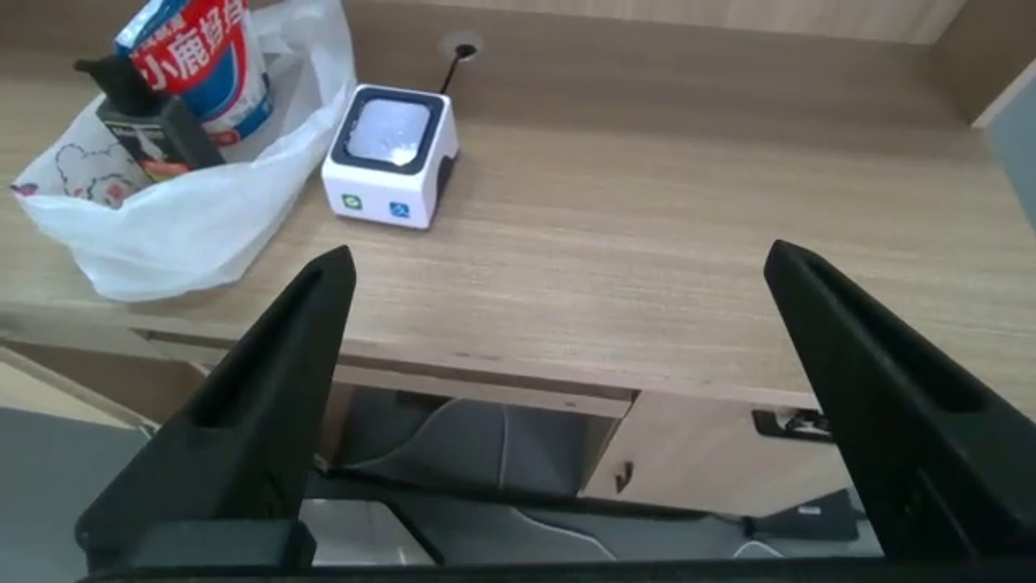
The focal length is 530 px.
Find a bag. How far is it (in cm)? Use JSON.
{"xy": [159, 248], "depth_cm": 40.2}
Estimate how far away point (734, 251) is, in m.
0.491
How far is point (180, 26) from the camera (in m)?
0.457
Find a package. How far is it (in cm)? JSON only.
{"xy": [185, 39], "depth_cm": 46.4}
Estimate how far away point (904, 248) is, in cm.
50.0
